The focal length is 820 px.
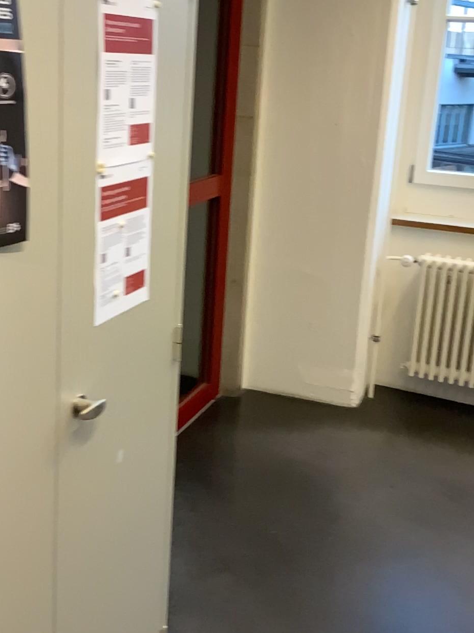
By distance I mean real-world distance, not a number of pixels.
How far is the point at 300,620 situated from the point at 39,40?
1891 millimetres

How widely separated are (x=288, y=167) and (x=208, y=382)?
1076mm

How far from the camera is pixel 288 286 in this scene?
12.8 ft

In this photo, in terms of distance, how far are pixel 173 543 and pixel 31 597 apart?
134cm

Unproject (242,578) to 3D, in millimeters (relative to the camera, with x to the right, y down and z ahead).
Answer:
(17, 823, 2645)

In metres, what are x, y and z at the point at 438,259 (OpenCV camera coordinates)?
(0.96, -0.27, 3.90)

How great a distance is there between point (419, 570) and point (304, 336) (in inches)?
56.3

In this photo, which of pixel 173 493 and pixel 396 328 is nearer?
pixel 173 493

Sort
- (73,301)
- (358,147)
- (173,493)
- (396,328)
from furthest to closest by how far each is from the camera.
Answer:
(396,328) > (358,147) > (173,493) > (73,301)

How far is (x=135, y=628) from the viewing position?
195 cm

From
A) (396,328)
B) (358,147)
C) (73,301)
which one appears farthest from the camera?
(396,328)

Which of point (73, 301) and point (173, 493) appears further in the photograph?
point (173, 493)

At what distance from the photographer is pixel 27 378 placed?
1336 mm

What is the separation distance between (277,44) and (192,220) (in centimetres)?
88

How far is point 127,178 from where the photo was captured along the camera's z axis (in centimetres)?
154

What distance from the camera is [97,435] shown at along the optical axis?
1.60 m

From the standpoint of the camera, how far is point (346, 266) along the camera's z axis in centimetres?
379

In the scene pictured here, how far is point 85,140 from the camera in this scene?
134 cm

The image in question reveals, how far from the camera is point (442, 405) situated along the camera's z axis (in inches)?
162

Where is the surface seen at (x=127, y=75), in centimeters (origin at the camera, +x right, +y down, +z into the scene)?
(-20, -44, 147)

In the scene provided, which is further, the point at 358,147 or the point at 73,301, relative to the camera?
the point at 358,147

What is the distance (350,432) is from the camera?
148 inches

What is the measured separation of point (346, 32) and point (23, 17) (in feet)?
8.59
